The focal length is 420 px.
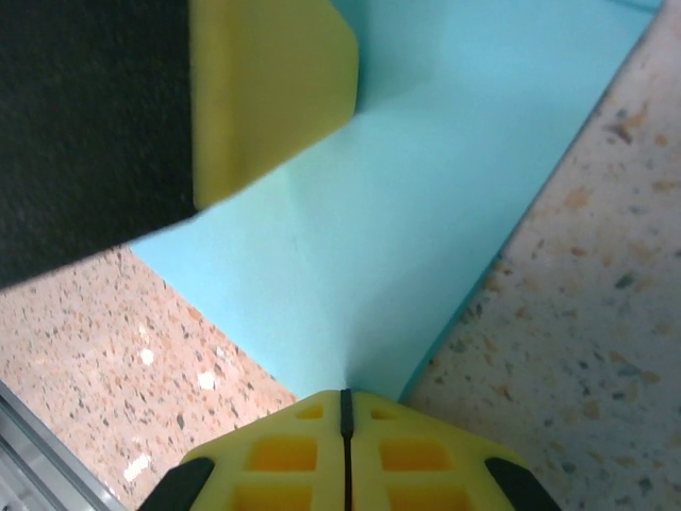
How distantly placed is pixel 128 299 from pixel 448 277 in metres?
0.104

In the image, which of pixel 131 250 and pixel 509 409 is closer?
pixel 509 409

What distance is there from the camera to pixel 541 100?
0.208 feet

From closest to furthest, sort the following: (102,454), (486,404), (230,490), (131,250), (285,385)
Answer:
(230,490) < (486,404) < (285,385) < (131,250) < (102,454)

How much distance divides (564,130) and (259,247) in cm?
6.7

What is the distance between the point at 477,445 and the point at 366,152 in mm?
55

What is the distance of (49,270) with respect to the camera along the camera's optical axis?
1.84 inches

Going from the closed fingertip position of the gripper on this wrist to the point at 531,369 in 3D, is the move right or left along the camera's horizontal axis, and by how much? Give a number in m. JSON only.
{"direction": "right", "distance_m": 0.032}

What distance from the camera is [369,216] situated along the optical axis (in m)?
0.082

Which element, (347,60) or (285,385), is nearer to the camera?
(347,60)

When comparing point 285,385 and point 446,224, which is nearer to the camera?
point 446,224

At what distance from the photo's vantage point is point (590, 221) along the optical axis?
6.3cm

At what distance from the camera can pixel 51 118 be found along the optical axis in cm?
4.1

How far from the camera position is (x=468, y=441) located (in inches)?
2.66

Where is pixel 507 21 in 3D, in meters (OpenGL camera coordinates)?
(0.025, 0.037, -0.063)

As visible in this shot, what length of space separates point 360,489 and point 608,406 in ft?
0.143

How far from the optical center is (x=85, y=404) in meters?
0.163

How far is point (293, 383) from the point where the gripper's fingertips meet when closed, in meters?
0.017

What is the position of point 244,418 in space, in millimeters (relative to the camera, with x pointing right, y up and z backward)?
(-27, -44, -115)

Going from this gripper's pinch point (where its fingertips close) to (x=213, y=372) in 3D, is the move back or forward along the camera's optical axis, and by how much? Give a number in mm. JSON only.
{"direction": "forward", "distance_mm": 25}

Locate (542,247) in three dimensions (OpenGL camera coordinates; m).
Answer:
(0.033, 0.002, -0.068)

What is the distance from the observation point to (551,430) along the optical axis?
0.240ft

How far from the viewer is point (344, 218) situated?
0.281 ft

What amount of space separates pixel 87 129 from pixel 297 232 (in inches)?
2.07

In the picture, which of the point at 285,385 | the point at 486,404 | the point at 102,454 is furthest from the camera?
the point at 102,454

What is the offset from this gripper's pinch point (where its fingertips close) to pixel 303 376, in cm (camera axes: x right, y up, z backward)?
(-1.0, 0.7, -0.6)

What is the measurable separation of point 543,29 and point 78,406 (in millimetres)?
197
